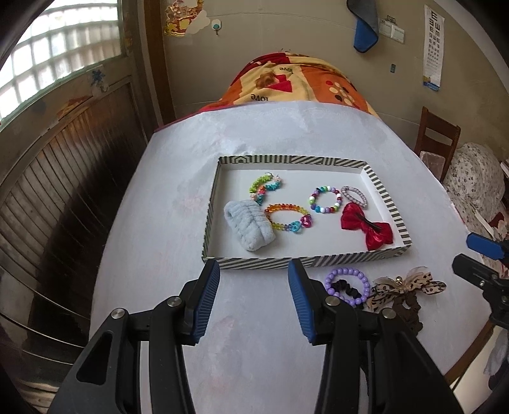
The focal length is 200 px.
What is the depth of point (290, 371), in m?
0.18
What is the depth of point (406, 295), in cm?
21.3
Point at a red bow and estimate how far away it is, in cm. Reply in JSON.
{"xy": [366, 228], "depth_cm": 29.5}
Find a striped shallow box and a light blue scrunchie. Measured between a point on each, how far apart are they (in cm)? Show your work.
Striped shallow box: pixel (386, 199), depth ≈ 32.0 cm
Light blue scrunchie: pixel (250, 224), depth ≈ 27.3 cm
Offset in the image plane ≈ 27.0 cm
Depth offset = 32.0 - 27.3 = 4.7 cm
Total distance = √(offset in the image plane² + depth offset²) = √(27.0² + 4.7²) = 27.4 cm
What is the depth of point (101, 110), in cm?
34.5
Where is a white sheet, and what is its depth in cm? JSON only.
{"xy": [178, 197], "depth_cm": 35.6}
